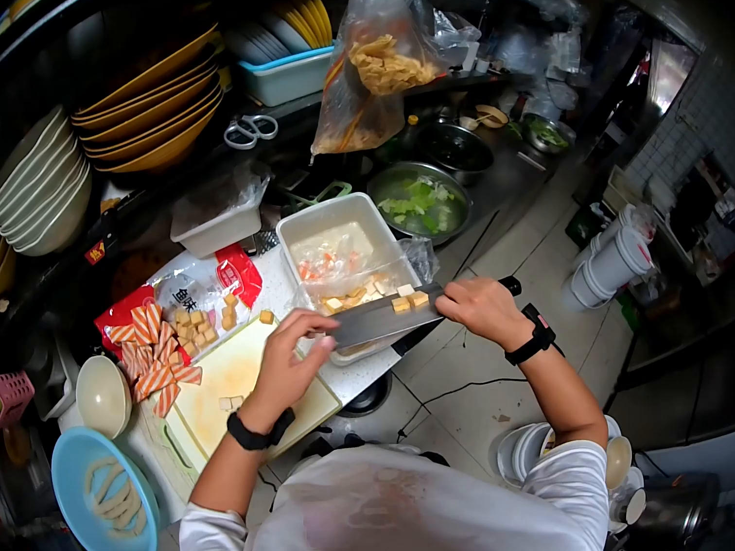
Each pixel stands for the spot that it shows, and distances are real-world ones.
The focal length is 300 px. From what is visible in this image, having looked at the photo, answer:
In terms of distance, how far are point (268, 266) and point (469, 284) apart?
1.622ft

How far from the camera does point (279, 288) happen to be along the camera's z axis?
67.3cm

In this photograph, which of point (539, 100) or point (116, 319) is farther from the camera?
point (539, 100)

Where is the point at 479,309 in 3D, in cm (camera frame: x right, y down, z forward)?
(14.4, 4.3, 36.4)

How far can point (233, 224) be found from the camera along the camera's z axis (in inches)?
22.15

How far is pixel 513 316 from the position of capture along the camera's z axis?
368 millimetres

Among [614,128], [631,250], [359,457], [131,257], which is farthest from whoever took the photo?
[614,128]

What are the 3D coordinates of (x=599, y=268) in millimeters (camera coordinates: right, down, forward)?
(1403, -64, 1415)

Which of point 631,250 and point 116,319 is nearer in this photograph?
point 116,319

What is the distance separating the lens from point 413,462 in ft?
1.126

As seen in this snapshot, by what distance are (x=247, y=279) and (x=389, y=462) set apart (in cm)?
50.6

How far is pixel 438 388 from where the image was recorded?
5.045 ft

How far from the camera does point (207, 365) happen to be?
1.829ft

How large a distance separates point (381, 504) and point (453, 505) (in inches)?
3.02

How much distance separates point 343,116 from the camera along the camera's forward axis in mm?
514

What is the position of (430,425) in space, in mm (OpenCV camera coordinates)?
(299, 701, 1259)

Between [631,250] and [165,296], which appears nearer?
[165,296]

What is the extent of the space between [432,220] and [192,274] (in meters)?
0.655

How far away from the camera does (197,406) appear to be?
522 mm

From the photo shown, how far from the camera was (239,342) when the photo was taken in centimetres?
58.6

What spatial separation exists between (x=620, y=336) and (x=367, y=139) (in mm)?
2173

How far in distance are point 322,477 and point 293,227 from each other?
44.2cm

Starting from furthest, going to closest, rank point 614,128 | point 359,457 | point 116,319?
point 614,128
point 116,319
point 359,457
